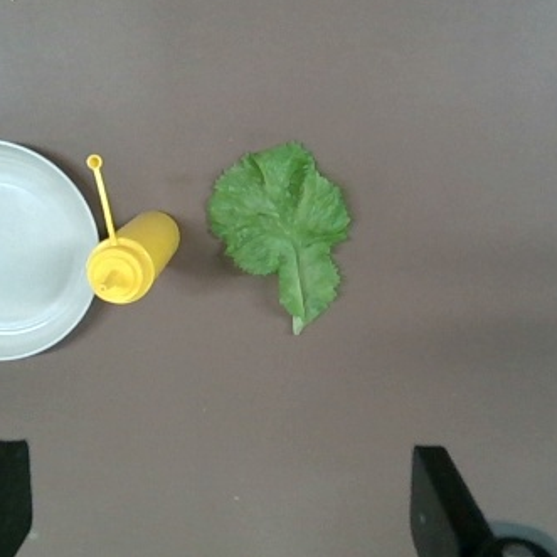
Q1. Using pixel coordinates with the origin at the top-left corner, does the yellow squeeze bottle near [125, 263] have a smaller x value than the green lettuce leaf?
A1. yes

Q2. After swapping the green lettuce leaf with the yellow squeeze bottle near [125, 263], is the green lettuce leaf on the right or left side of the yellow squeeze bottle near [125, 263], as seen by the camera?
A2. left

